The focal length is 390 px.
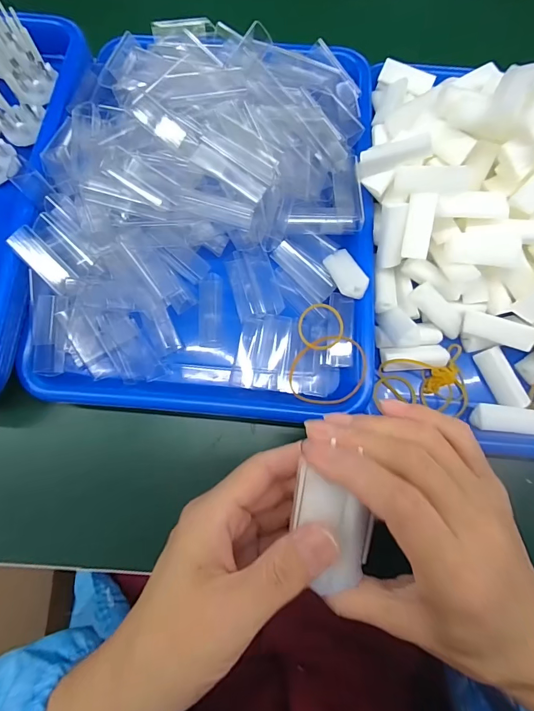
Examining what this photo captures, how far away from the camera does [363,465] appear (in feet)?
0.606

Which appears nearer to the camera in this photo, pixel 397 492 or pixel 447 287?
pixel 397 492

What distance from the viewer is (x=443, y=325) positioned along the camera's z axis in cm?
29.6

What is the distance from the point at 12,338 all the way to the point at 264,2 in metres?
2.415

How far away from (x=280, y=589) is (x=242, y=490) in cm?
4.5

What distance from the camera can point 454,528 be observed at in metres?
0.184

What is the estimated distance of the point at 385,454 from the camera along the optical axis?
0.197 m

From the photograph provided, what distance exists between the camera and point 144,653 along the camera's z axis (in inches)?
7.45

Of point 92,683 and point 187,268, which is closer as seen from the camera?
point 92,683

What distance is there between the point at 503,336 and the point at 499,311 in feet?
0.062

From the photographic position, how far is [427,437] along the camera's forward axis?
0.672 feet

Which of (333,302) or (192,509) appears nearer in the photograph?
(192,509)

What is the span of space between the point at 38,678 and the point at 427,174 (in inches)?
14.55

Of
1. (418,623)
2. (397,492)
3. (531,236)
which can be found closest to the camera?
(397,492)

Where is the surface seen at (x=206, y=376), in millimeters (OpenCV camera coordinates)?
(-46, 12, 298)

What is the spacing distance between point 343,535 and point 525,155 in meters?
0.255

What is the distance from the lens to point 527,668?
0.198 m

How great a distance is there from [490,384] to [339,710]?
0.232 metres

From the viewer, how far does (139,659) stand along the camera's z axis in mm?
189

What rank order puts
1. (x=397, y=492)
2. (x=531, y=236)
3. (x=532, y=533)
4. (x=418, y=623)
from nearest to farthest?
(x=397, y=492), (x=418, y=623), (x=531, y=236), (x=532, y=533)

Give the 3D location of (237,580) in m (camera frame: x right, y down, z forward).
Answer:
(-0.014, 0.098, 0.191)

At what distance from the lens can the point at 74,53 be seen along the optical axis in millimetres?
288

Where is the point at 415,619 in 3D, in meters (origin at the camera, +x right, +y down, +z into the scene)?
(0.070, 0.121, 0.208)
